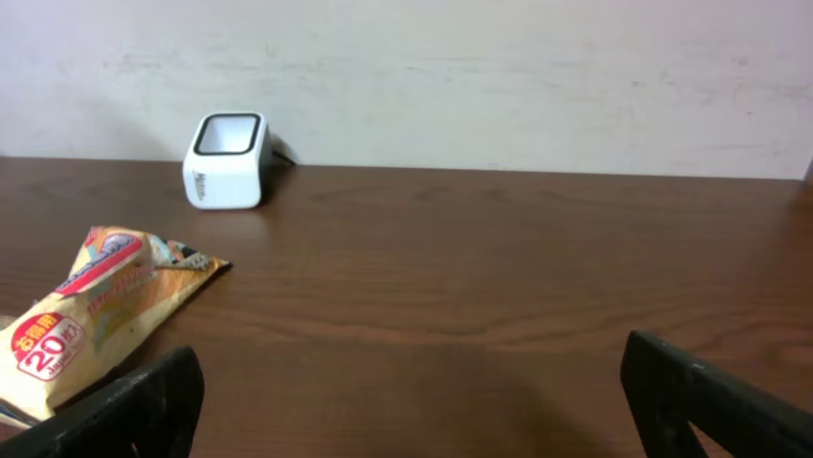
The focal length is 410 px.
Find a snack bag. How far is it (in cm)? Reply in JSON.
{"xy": [136, 271], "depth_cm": 30.5}
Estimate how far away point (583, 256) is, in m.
0.421
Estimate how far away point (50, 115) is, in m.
0.599
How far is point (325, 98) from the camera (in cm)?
56.6
